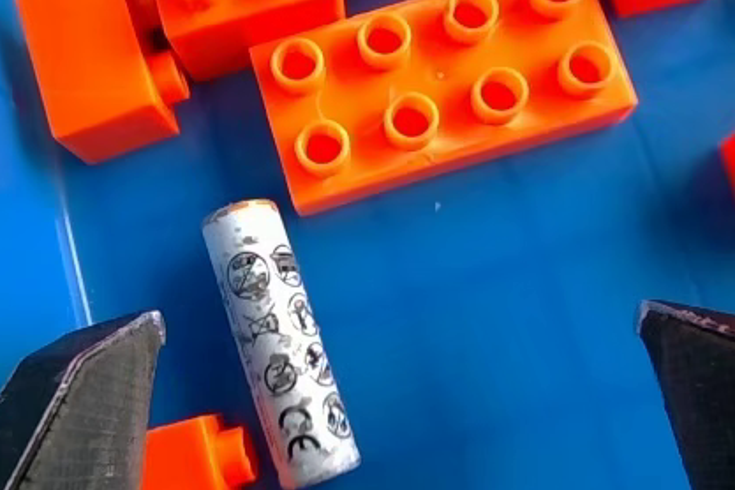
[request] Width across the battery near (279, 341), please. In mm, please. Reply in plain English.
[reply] The estimated width of the battery near (279, 341) is 13 millimeters.
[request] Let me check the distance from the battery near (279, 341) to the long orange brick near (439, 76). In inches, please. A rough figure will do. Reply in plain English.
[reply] Measured point to point, the battery near (279, 341) and the long orange brick near (439, 76) are 2 inches apart.
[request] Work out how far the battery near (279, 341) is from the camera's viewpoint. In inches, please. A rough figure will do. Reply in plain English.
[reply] The battery near (279, 341) has a depth from the camera of 4 inches.
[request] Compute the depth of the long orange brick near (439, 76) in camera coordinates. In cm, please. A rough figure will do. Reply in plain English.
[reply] The distance between the lens and the long orange brick near (439, 76) is 12 centimeters.
